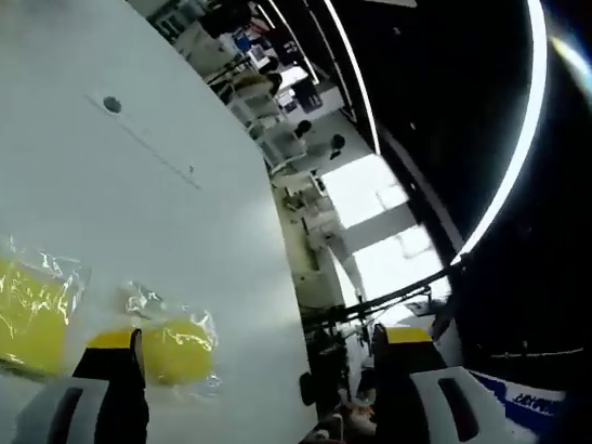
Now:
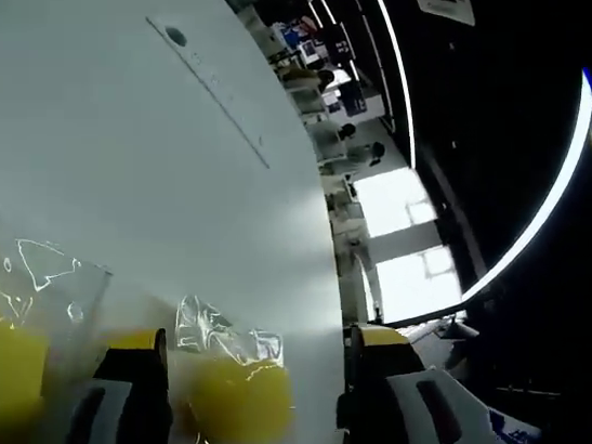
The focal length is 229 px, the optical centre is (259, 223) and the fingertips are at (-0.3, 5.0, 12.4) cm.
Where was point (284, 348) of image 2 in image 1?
[223, 327]
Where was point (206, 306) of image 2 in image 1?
[145, 289]
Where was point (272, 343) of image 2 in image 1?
[196, 314]
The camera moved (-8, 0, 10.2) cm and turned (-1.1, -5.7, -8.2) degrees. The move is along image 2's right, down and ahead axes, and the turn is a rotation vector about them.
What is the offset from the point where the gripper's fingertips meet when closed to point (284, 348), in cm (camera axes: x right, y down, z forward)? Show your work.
Same point in image 1: (223, 327)
Lens distortion: too large to triangulate
Depth: about 24.7 cm
Right of the camera: about 3.0 cm
Down from the camera: about 15.1 cm
Offset = (right, down, depth) - fingertips = (3.0, 15.1, 24.7) - (-0.3, 5.0, 12.4) = (3.3, 10.1, 12.3) cm
If I closed now, would that point be between the fingertips? no
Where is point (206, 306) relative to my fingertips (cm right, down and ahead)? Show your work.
Same point in image 1: (145, 289)
Lens distortion: too large to triangulate
Depth: about 16.1 cm
Right of the camera: about -4.0 cm
Down from the camera: about 6.3 cm
Offset = (right, down, depth) - fingertips = (-4.0, 6.3, 16.1) - (-0.3, 5.0, 12.4) = (-3.7, 1.3, 3.7) cm
If I closed now, would that point be between the fingertips? no
